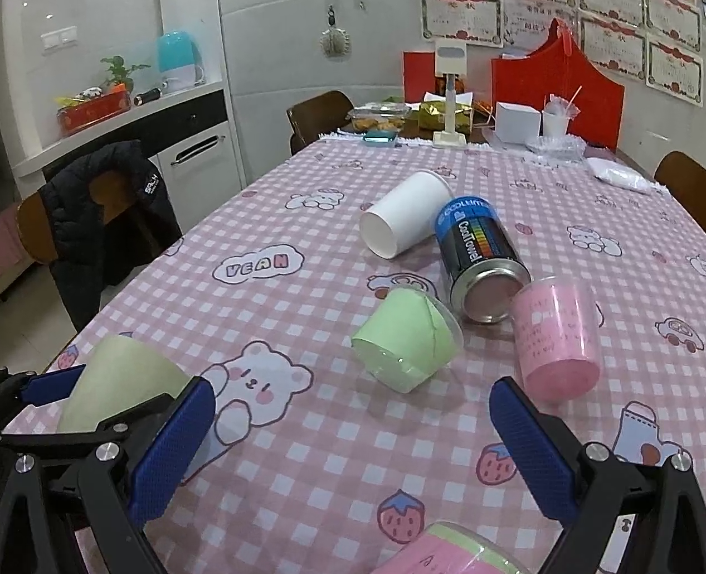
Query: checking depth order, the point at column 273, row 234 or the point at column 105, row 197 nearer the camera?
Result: the point at column 273, row 234
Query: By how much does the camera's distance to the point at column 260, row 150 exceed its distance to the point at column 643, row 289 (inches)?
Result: 45in
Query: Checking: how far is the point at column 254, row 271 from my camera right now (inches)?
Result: 14in
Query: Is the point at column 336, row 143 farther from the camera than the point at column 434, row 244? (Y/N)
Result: Y
